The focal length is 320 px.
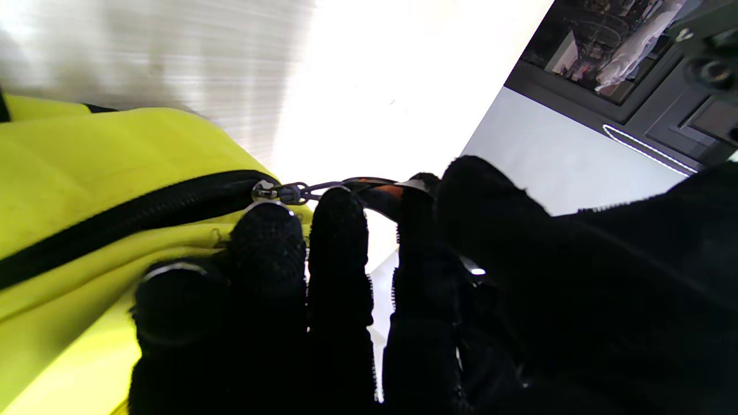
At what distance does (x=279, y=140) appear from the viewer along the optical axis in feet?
0.68

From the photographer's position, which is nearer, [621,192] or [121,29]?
[121,29]

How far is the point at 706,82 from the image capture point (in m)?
0.11

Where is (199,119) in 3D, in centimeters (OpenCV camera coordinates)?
(-6.7, -3.7, 13.5)

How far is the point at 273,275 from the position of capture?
0.08 meters

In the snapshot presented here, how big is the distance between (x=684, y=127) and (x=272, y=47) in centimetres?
100.7

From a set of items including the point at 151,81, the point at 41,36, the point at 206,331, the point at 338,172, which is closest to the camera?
the point at 206,331

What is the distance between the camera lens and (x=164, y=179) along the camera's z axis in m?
0.11

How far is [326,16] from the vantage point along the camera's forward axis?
182 mm

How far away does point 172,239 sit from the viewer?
0.305 feet

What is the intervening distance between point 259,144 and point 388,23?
135 millimetres

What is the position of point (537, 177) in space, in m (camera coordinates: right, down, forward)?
(0.536, -0.085, 0.923)

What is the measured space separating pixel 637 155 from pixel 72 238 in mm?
1093

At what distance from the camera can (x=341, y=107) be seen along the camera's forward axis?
0.24 meters

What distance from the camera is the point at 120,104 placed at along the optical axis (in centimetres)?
12.3

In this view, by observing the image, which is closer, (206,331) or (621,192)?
(206,331)

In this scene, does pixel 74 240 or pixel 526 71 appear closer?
pixel 74 240

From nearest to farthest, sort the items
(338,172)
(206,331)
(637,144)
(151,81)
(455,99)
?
1. (206,331)
2. (151,81)
3. (338,172)
4. (455,99)
5. (637,144)

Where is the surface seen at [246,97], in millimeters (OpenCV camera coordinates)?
(-59, -59, 169)

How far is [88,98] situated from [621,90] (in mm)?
1068

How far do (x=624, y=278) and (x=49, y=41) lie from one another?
16.3 centimetres

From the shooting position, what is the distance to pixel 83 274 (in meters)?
0.08
